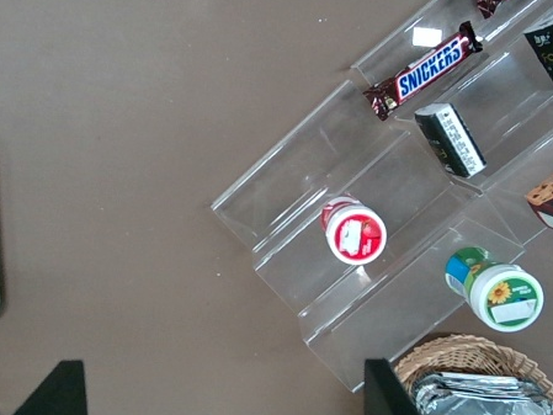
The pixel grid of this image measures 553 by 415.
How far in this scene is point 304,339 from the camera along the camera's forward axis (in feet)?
1.832

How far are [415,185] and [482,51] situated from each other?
0.547ft

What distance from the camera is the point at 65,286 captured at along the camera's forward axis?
625 millimetres

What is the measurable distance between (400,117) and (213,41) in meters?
0.236

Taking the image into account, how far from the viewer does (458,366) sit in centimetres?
62.5

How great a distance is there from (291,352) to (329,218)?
26.8cm

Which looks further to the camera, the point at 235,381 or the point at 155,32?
the point at 235,381

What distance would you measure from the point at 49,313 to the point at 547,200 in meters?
0.582

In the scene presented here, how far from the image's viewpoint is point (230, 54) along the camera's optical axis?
1.871 feet

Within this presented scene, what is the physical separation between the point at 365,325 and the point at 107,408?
1.223 feet

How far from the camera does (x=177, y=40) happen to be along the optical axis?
1.857 ft

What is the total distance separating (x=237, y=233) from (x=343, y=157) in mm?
161

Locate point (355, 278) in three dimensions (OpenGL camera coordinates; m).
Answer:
(0.089, -0.080, -0.556)

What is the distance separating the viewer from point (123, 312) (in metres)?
0.633

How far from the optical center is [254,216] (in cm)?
60.6

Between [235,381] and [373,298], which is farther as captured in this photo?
[235,381]

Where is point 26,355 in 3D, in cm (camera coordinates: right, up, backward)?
(-33.2, -19.6, -64.5)

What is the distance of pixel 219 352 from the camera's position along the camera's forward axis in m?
0.646

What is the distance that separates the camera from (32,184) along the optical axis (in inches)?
23.52

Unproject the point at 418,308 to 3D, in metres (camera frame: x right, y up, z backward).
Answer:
(0.153, -0.109, -0.537)
